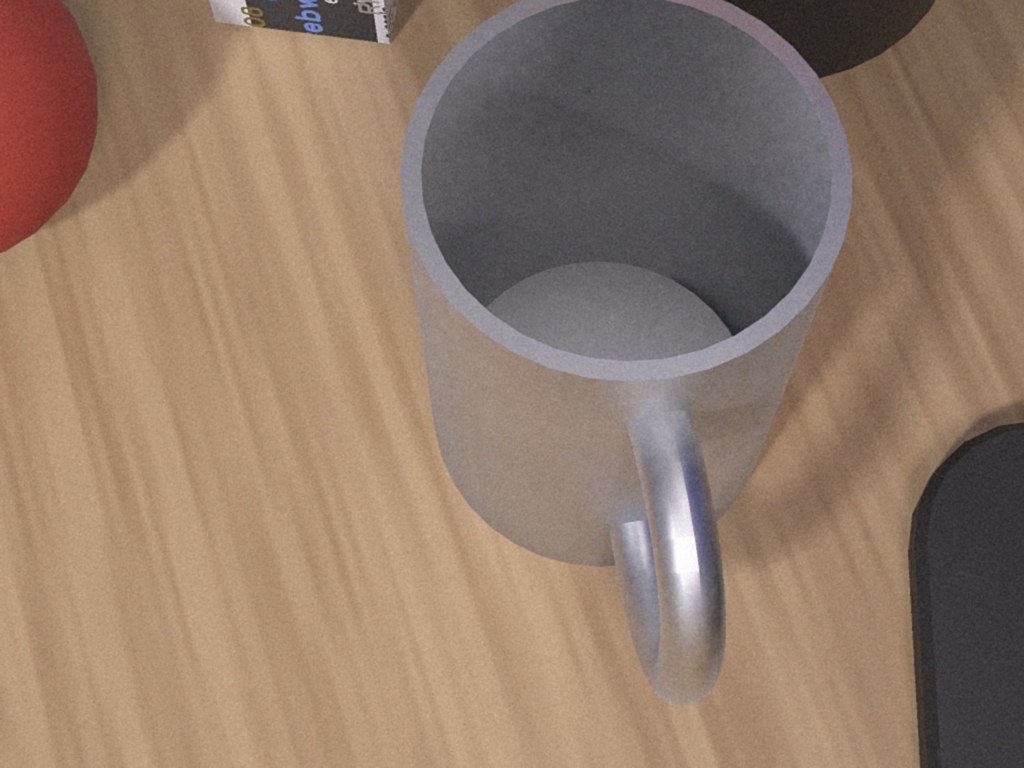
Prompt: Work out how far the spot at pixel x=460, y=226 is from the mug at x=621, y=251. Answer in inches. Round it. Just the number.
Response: 2

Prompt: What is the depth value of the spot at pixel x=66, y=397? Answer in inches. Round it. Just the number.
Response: 14

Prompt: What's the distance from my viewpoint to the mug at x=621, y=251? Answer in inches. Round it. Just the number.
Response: 14

